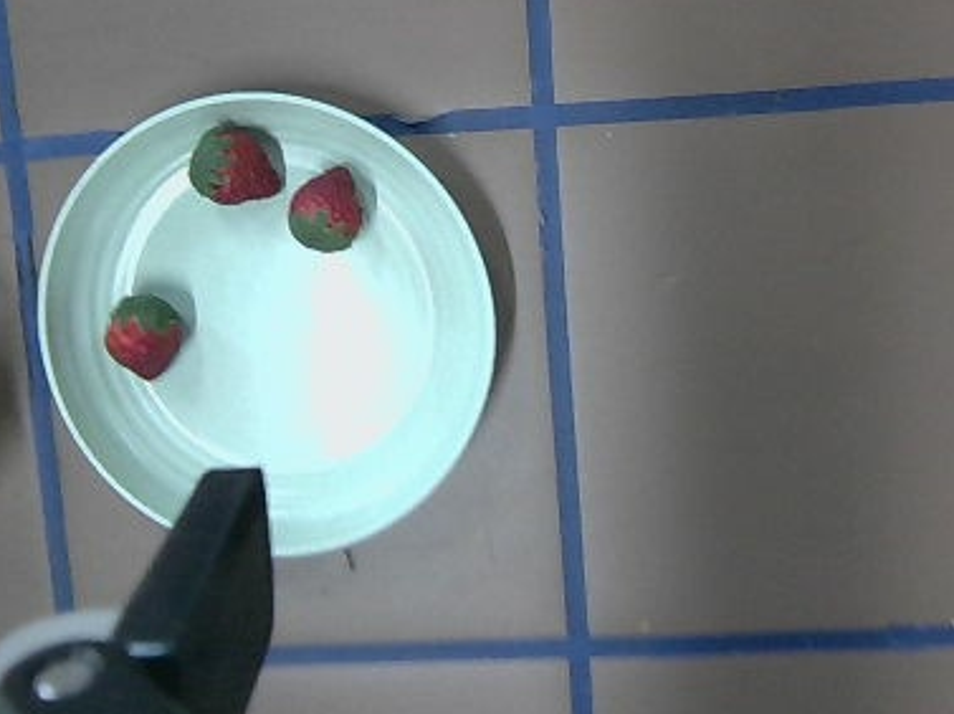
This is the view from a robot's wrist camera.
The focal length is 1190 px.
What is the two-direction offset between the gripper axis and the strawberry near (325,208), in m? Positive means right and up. -0.105, -0.031
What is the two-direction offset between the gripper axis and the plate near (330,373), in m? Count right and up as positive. -0.109, -0.109
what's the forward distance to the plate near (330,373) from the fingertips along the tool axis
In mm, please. 347
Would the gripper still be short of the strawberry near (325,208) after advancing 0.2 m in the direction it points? yes
